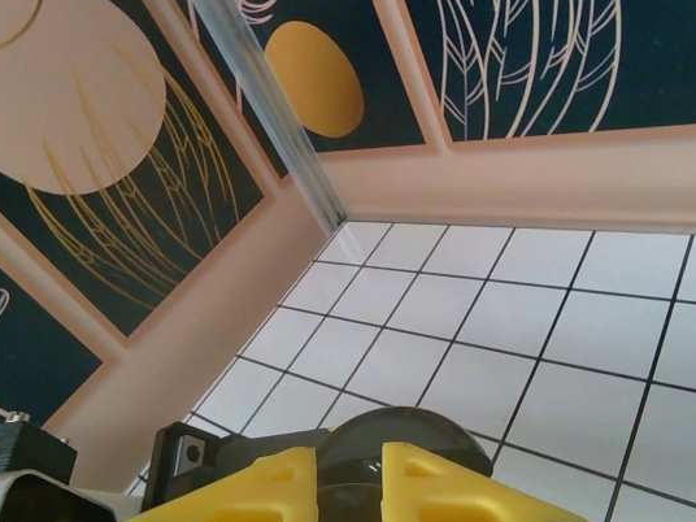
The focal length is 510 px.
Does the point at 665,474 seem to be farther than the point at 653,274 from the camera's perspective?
No

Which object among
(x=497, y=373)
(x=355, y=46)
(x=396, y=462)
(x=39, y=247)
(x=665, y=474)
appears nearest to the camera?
(x=396, y=462)

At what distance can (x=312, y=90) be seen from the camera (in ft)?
2.536

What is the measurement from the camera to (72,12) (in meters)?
0.607

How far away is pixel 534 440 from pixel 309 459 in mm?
435

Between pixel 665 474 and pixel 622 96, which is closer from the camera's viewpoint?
pixel 665 474

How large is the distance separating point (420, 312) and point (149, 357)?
37.9cm

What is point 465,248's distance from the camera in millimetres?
700

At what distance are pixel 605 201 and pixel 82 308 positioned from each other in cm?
66.3

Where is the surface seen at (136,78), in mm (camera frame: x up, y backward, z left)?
(236, -669, 274)

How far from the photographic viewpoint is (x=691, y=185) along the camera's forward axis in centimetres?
56.2

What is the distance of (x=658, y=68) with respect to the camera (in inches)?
19.76

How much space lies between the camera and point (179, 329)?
737 mm

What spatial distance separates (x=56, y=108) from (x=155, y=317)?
290 millimetres

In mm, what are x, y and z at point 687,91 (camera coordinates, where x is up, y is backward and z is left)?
(162, -502, -326)

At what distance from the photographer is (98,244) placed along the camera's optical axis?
64.6cm

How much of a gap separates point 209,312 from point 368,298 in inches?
9.65

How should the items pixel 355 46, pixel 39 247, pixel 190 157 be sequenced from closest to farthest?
pixel 39 247, pixel 355 46, pixel 190 157

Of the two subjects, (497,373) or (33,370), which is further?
(33,370)

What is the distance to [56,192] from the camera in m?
0.607

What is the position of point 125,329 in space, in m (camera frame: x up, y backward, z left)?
(-0.092, -0.679, 0.300)

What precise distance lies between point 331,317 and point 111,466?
36.0 centimetres

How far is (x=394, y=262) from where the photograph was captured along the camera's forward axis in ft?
2.443
